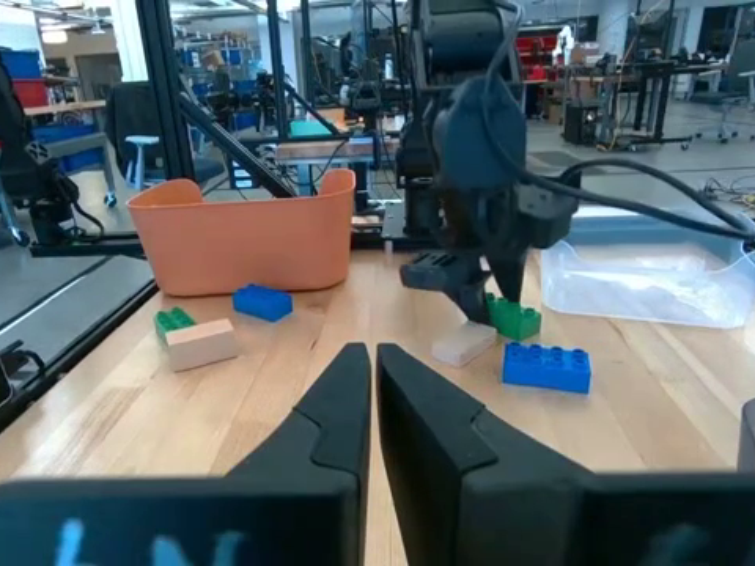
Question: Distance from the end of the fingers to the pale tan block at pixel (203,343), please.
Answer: 378mm

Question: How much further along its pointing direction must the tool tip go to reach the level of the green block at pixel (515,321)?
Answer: 325mm

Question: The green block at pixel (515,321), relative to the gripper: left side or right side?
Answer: right

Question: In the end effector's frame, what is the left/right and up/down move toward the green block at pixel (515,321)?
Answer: 160mm right / 143mm down

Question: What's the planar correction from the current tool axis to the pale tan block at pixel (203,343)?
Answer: 124mm left / 162mm down

